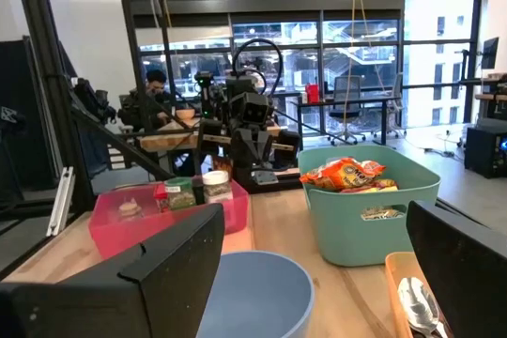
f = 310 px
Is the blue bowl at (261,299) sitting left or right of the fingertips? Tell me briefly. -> Looks like left.
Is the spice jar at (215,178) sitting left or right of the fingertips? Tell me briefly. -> Looks like left.
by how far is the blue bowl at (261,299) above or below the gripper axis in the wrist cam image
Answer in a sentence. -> Shift 0.204 meters down to line up.
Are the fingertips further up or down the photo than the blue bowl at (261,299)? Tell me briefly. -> In the photo, the fingertips appear further up.
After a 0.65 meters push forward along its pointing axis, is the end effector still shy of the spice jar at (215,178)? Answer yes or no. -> no
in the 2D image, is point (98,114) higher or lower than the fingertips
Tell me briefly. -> Point (98,114) is higher in the 2D image.
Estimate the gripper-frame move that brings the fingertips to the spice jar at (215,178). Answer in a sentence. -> It's 0.147 meters left, 0.149 meters down and 0.392 meters forward.
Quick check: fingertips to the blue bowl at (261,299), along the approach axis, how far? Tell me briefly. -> 0.172 meters from the fingertips.
